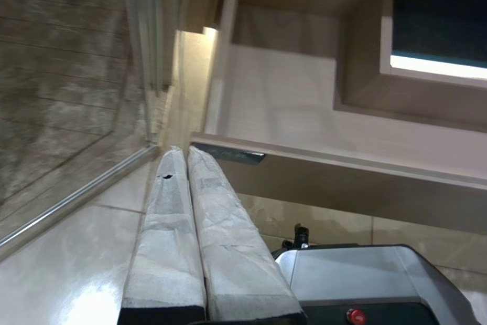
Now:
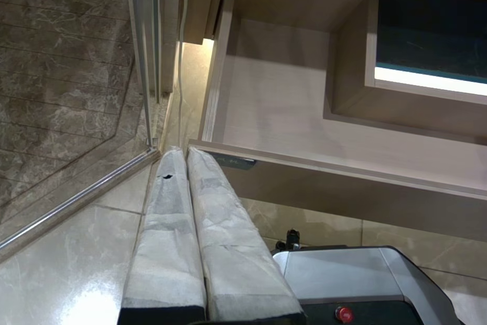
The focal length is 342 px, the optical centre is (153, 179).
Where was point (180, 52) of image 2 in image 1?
[180, 42]
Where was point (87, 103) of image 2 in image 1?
[84, 97]
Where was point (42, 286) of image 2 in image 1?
[39, 289]
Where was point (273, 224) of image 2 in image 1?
[280, 222]
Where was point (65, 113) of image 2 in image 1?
[61, 108]
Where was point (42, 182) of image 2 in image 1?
[38, 180]
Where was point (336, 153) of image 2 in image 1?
[347, 146]
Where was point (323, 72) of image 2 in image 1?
[332, 61]
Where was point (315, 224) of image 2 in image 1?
[324, 222]
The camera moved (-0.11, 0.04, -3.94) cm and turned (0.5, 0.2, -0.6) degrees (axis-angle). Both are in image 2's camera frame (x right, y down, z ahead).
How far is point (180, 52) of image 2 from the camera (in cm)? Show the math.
Match in image 1: (180, 42)
Lens distortion: small
With the camera's turn undone = (180, 42) rotated by (-0.5, -0.2, 0.6) degrees = (180, 46)
Parallax in y = 46 − 52 = -6 px, too small to triangulate
Depth ≈ 88.2 cm
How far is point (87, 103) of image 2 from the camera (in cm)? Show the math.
Match in image 1: (84, 97)
Lens distortion: small
With the camera's turn undone = (84, 97) rotated by (-0.5, -0.2, 0.6) degrees = (84, 99)
Parallax in y = 99 − 103 = -4 px, too small to triangulate
Depth ≈ 98.5 cm
